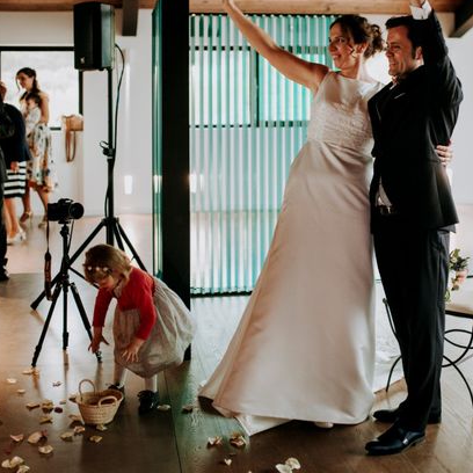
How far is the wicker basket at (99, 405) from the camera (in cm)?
320.9
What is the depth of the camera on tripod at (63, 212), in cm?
431.2
